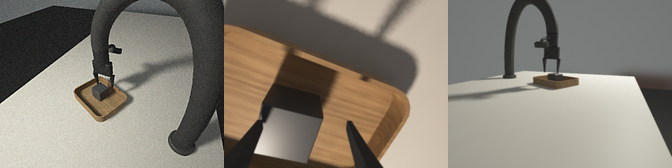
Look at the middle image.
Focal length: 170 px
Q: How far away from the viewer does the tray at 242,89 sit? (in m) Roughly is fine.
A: Depth: 0.19 metres.
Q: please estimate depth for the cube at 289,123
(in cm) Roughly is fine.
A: The camera is 15 centimetres from the cube at 289,123.
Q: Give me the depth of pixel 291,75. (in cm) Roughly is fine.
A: About 20 centimetres.
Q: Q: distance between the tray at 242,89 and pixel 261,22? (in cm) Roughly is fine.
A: Around 8 centimetres.
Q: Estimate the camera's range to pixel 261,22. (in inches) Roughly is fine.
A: Close to 7 inches.
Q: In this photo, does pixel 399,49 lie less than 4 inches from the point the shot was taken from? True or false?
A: false
